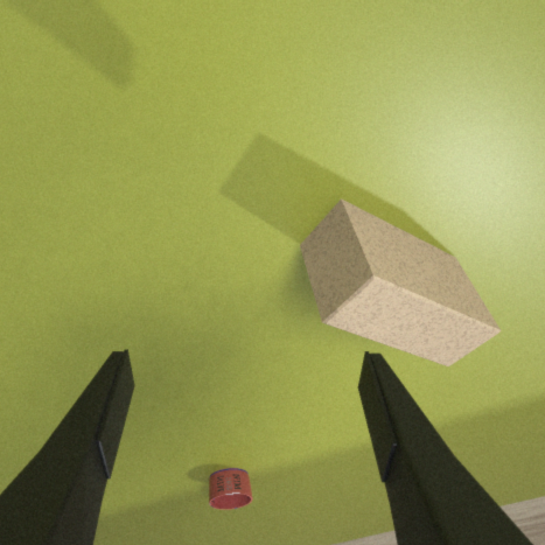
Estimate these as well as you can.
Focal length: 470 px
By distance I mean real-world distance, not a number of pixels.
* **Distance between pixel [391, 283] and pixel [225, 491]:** 234 mm
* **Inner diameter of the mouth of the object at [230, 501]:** 29 mm
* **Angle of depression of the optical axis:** 44 deg
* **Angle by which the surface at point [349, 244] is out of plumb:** 0 deg
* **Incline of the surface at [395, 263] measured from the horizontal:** 90 deg
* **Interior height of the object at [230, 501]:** 14 mm
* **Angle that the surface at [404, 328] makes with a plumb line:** 90 deg
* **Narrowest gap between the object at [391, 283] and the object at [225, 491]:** 193 mm
